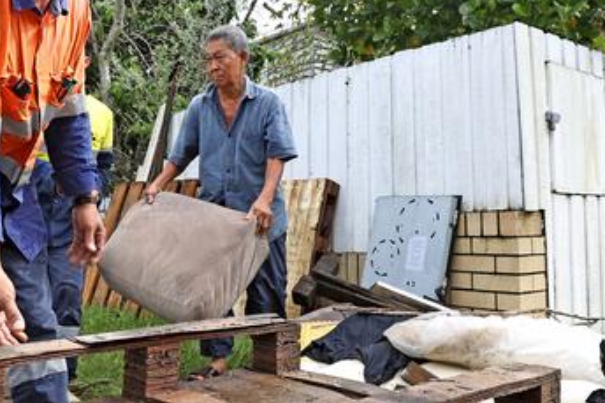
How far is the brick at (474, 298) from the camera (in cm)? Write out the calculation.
Edges: (447, 296), (495, 301)
Physical size ~ 31.4 cm
Size in the image = sqrt((495 - 447)**2 + (301 - 296)**2) = 48 px
Focal length ~ 670 px
Depth = focal length * physical size / size in the image = 670 * 31.4 / 48 = 438.3 cm
